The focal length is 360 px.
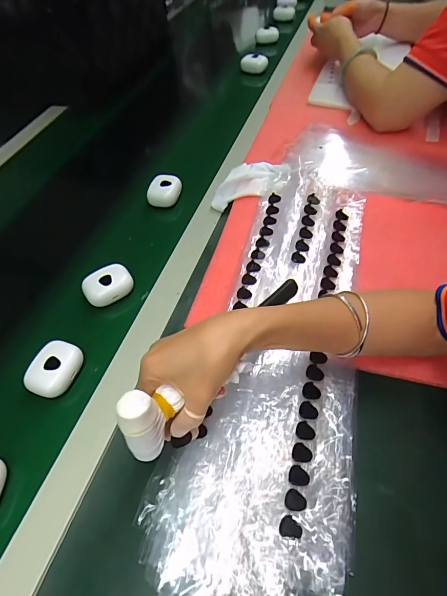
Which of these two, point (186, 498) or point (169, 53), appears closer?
point (186, 498)

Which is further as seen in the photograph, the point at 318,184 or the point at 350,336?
the point at 318,184

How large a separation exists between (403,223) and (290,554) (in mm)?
405

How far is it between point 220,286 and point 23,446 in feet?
0.869

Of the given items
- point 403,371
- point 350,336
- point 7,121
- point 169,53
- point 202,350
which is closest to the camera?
point 202,350

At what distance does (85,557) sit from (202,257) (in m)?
0.321

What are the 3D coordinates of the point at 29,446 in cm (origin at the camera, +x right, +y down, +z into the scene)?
(-19.4, 14.9, 35.8)

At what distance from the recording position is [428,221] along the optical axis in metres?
0.469

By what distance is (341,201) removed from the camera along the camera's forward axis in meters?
0.488

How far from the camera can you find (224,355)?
26.3 cm

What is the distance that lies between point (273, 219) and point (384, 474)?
30.8cm

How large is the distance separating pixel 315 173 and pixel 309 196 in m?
0.060

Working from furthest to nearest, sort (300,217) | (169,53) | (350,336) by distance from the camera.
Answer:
(169,53)
(300,217)
(350,336)

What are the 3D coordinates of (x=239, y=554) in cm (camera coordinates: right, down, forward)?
(1.3, 20.0, 27.9)

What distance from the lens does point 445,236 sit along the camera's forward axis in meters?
0.456

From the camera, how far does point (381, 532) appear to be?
0.290m

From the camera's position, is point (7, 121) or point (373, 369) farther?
point (7, 121)

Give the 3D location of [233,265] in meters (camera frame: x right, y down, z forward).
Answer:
(0.012, -0.040, 0.446)

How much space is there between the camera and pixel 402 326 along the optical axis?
0.324m

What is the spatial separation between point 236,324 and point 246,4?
1.576 m

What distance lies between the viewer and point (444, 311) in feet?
0.972

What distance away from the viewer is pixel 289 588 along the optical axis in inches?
10.57

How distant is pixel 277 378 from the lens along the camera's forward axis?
0.361 meters
